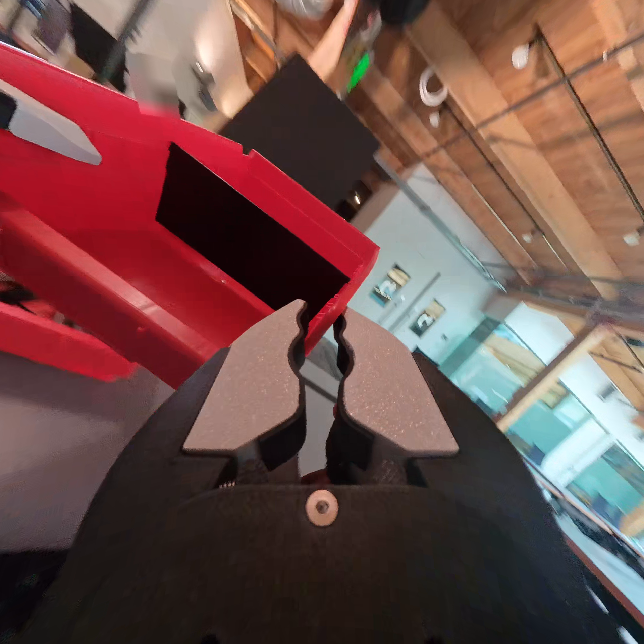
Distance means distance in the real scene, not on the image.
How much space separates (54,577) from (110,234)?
22.6 centimetres

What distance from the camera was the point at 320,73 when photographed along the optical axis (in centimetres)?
241.2

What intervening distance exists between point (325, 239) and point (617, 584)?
1665 millimetres

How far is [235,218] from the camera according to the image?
0.781ft

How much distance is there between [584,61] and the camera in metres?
2.080

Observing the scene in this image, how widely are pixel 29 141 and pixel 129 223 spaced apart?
0.103m

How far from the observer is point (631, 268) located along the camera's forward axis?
134.46 inches

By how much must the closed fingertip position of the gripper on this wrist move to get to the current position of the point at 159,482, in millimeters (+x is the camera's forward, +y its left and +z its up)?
(-88, 34, -42)

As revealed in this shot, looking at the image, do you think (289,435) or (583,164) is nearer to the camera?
(289,435)

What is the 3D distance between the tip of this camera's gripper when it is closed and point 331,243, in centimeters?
23.7

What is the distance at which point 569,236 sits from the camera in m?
3.312

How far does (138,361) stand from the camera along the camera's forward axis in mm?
132

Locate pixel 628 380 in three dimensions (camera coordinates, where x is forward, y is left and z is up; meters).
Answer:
(4.957, -5.628, -1.080)

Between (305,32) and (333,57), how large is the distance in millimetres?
1659

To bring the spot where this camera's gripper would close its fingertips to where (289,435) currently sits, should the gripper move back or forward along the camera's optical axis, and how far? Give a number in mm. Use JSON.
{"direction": "back", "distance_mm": 74}

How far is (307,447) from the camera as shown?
0.459 metres

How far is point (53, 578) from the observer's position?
14.9 centimetres

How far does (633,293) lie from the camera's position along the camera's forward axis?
11.726ft

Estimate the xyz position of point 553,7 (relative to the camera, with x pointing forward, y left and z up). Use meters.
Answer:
(1.949, -1.673, 2.270)

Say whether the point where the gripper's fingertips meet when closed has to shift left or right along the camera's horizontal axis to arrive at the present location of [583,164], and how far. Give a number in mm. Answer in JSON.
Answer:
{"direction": "right", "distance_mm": 2653}

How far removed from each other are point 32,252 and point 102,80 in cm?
172.2

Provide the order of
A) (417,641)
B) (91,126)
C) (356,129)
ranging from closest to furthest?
(417,641)
(91,126)
(356,129)

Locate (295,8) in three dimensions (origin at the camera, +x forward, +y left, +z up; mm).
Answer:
(2493, 246, 2890)

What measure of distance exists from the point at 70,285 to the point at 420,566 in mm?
164

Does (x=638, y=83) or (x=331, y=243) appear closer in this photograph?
(x=331, y=243)

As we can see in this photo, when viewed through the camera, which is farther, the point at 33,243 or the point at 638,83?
the point at 638,83

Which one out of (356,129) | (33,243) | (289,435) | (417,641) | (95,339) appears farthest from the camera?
(356,129)
